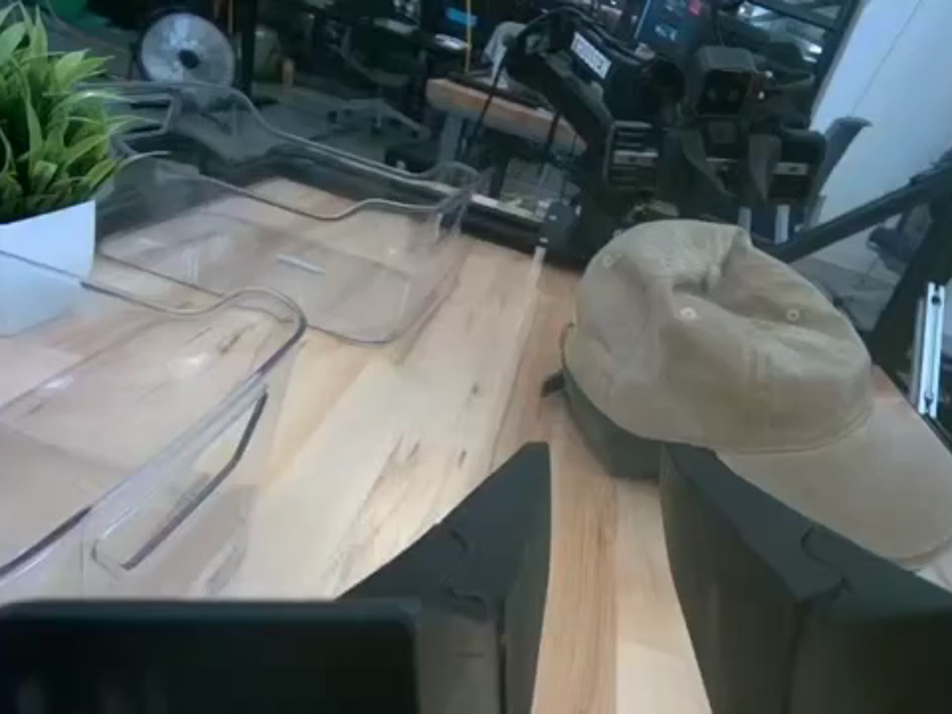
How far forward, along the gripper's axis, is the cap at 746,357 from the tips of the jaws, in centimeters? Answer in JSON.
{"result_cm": 23.0}
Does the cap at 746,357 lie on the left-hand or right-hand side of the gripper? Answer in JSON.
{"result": "right"}
